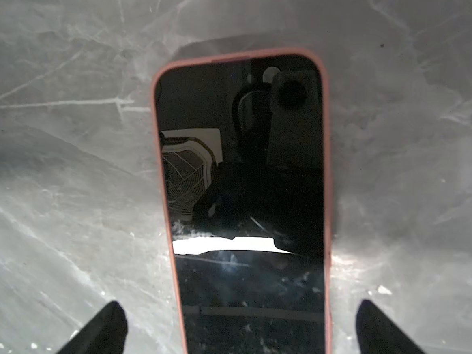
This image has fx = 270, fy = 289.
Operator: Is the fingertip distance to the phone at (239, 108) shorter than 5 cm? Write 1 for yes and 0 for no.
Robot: 0
